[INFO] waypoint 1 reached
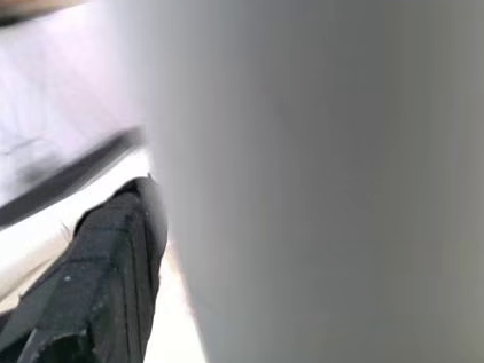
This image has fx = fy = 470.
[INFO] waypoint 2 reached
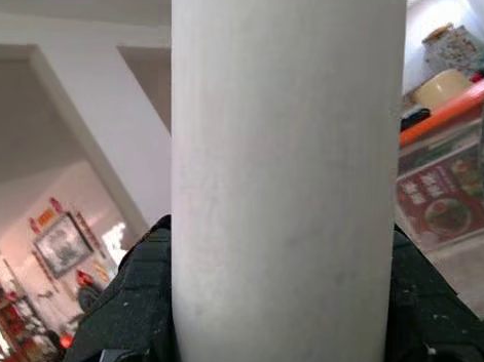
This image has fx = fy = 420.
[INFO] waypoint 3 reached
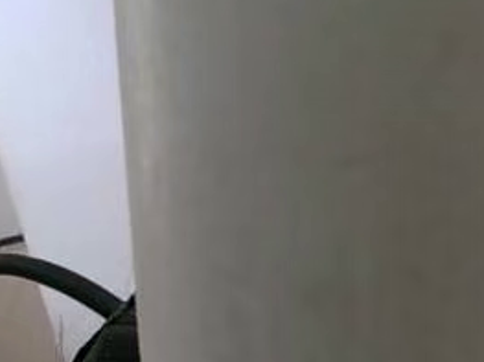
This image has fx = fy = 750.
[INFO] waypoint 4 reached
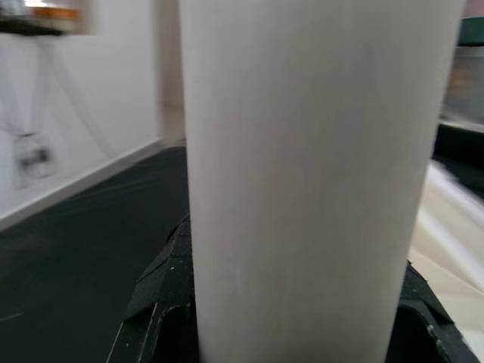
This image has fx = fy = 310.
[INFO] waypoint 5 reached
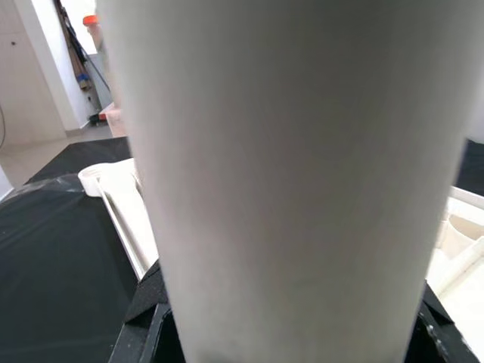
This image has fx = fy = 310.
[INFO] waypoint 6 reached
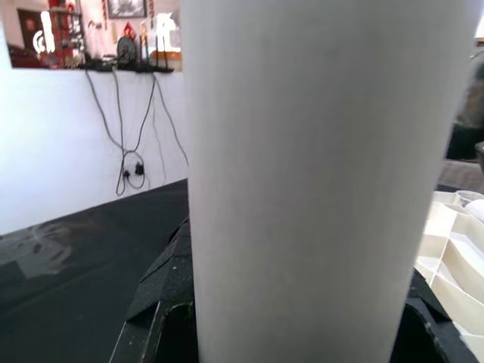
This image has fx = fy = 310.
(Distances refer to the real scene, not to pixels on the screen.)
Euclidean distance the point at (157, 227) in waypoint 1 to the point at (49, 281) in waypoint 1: 2.5cm.
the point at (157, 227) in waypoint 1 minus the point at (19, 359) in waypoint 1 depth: 3.0cm.
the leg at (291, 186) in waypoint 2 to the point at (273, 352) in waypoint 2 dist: 2.3cm.
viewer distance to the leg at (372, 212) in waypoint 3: 5.4cm.
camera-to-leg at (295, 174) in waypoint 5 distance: 4.7cm.
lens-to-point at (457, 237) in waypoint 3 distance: 5.4cm.
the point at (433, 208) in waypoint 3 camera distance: 5.4cm.
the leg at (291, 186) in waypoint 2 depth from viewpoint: 5.5cm.
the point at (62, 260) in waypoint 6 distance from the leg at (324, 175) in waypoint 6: 38.5cm.
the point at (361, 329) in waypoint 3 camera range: 5.2cm.
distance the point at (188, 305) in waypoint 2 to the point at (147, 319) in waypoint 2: 0.6cm.
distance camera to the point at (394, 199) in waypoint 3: 5.4cm.
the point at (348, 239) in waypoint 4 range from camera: 5.2cm.
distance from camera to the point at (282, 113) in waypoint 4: 4.6cm.
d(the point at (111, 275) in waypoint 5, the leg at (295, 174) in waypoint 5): 32.3cm.
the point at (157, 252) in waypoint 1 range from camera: 9.0cm.
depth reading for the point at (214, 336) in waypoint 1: 6.9cm.
